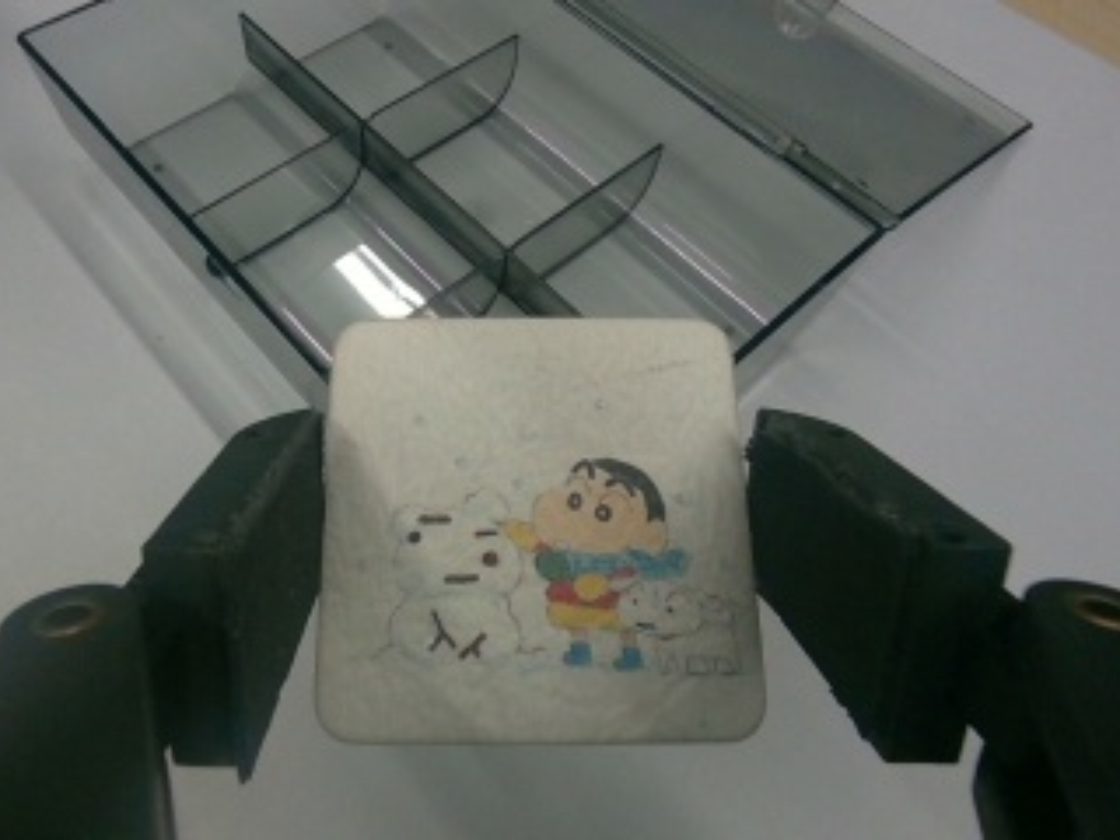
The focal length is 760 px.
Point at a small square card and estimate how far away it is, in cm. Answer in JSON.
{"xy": [537, 607], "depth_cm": 8.9}
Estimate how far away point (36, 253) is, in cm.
21.5
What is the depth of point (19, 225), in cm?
21.9
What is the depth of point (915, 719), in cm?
6.9
